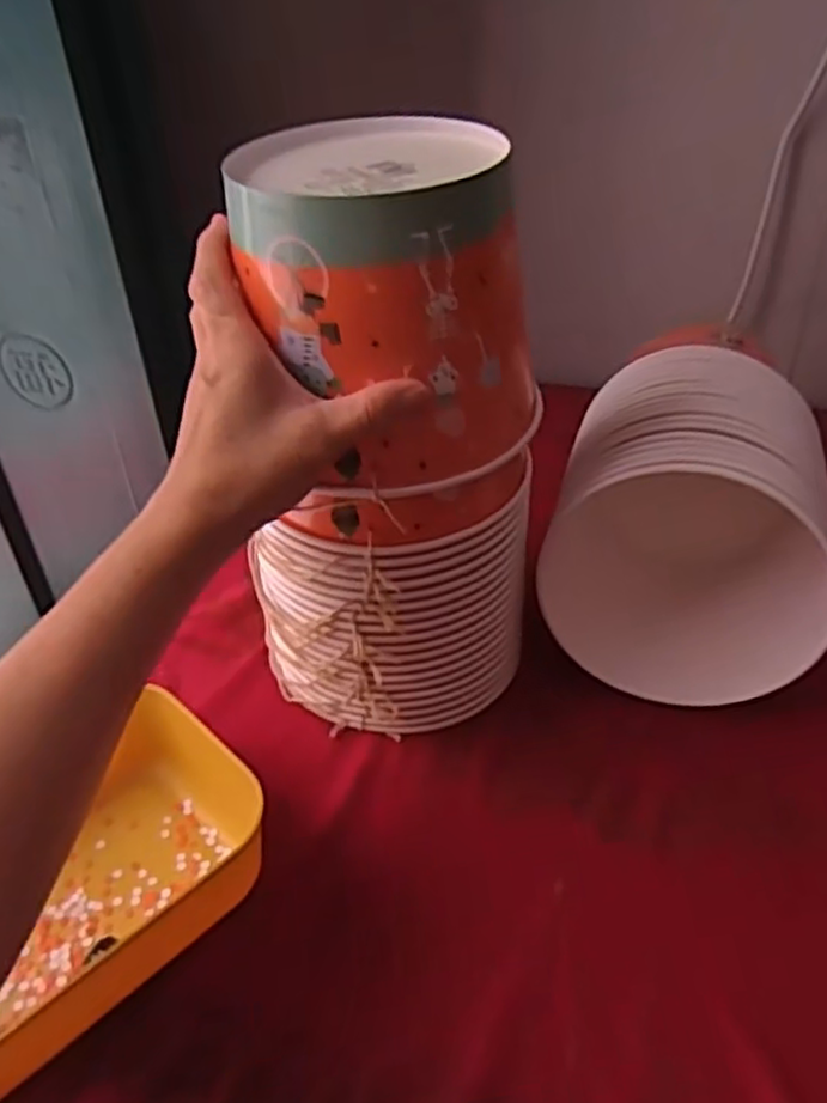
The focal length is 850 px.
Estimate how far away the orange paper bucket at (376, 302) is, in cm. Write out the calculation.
Edge pixels: (376, 116), (376, 491)
Real size ≈ 18.4 cm
Size in the image = 491 - 116 = 375 px
Distance from the camera = focal length * real size / size in the image = 850 * 18.4 / 375 = 41.7 cm
